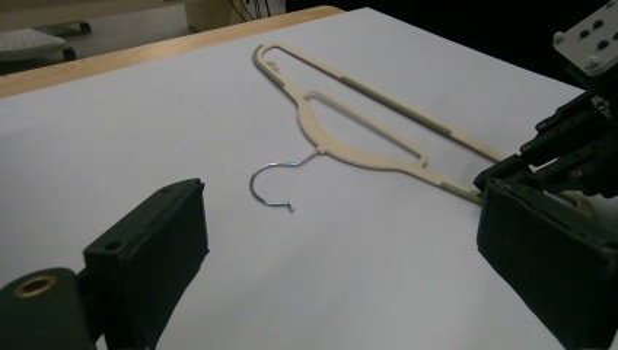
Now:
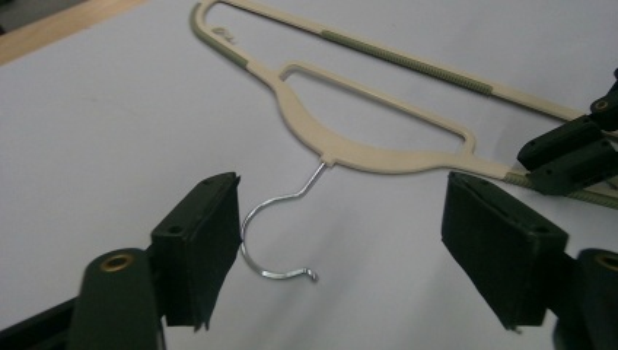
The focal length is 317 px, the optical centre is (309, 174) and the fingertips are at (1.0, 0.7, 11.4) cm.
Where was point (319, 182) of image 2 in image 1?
[311, 161]
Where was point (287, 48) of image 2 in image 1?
[315, 82]
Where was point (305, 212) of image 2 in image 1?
[297, 176]
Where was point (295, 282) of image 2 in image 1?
[278, 209]
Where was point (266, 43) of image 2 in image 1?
[300, 76]
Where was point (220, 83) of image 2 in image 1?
[264, 95]
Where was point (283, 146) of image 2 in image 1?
[294, 137]
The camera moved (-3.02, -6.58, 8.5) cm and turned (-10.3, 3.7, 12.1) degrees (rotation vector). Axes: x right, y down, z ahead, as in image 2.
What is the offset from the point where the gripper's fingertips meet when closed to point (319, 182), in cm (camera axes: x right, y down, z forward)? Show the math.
Match in image 1: (311, 161)
Lens distortion: small
Without the rotation = (311, 161) rotated by (10.3, -3.7, -12.1) degrees = (281, 105)
Parallax in y = 105 - 182 = -77 px
Pixels from centre = 105 - 174 = -69 px
Depth = (focal length * move down - pixels from centre * move ahead) / parallax = (317 * (-6.58) - (-69) * 8.5) / (-77) = (-2085.86 - (-586.5)) / (-77) = -1499.36 / (-77) = 19.5 cm
Right of the camera = (x - centre x) * depth / focal length = (319 - 309) * 19.5 / 317 = 0.6 cm
Down from the camera = (y - centre y) * depth / focal length = (182 - 174) * 19.5 / 317 = 0.5 cm
From the fingertips = (right, down, depth) - fingertips = (0.6, 0.5, 19.5) - (1.0, 0.7, 11.4) = (-0.4, -0.2, 8.1) cm
Between the fingers? no
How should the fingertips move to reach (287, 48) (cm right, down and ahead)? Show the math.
Match in image 1: (315, 82)
Lens distortion: small
Without the rotation = (315, 82) rotated by (10.3, -3.7, -12.1) degrees = (267, 19)
Parallax in y = 19 - 48 = -29 px
Pixels from centre = 19 - 174 = -155 px
Depth = (focal length * move down - pixels from centre * move ahead) / parallax = (317 * (-6.58) - (-155) * 8.5) / (-29) = (-2085.86 - (-1317.5)) / (-29) = -768.36 / (-29) = 26.5 cm
Right of the camera = (x - centre x) * depth / focal length = (287 - 309) * 26.5 / 317 = -1.8 cm
Down from the camera = (y - centre y) * depth / focal length = (48 - 174) * 26.5 / 317 = -10.5 cm
From the fingertips = (right, down, depth) - fingertips = (-1.8, -10.5, 26.5) - (1.0, 0.7, 11.4) = (-2.8, -11.2, 15.1) cm
Between the fingers? no
